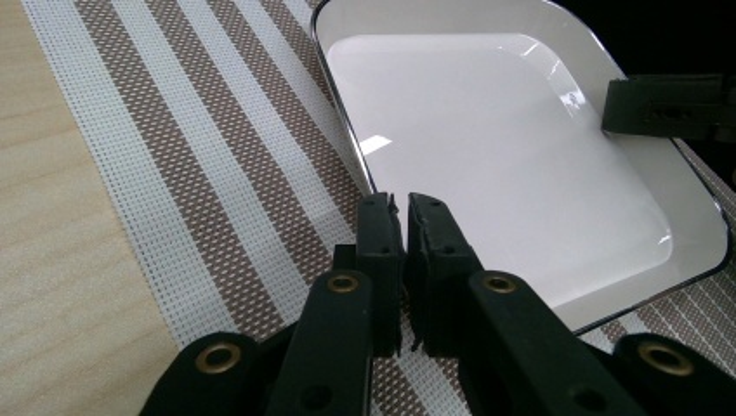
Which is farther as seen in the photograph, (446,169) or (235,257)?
(446,169)

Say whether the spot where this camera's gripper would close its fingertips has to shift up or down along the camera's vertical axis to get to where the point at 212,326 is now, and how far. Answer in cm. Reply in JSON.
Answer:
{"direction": "down", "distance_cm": 2.5}

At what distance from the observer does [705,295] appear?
17.5 centimetres

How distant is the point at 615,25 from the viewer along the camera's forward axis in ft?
0.92

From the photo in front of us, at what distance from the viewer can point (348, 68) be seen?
0.537ft

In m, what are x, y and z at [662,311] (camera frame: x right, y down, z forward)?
(0.126, 0.044, 0.159)

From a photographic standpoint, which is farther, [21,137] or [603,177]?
[603,177]

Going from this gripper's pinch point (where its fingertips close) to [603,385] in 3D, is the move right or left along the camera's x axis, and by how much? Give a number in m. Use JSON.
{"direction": "right", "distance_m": 0.020}

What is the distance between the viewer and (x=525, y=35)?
20.9 centimetres

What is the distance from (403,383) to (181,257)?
0.07 metres

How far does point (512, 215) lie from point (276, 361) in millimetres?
118

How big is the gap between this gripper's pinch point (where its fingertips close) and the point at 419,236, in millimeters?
26

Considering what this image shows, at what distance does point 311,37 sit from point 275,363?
14.5 centimetres

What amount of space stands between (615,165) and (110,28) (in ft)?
0.75

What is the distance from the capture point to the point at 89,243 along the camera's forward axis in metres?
0.10

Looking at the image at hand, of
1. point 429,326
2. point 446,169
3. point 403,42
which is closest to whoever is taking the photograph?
point 429,326

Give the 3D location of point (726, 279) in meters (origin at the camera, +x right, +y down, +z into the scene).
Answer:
(0.180, 0.036, 0.186)

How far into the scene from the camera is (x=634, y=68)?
277 mm

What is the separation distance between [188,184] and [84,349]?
50 millimetres

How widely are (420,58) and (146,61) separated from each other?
0.381 feet

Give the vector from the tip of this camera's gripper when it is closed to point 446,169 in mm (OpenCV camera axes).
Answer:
(22, -22, 39)

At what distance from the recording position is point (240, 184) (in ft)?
0.40

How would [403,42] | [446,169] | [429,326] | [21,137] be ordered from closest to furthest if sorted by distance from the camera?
[429,326] < [21,137] < [446,169] < [403,42]

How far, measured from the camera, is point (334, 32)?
0.547 feet

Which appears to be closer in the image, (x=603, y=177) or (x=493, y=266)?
(x=493, y=266)

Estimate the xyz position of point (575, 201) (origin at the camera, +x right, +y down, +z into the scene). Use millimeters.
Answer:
(95, -2, 171)

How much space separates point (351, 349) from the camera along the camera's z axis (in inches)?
2.18
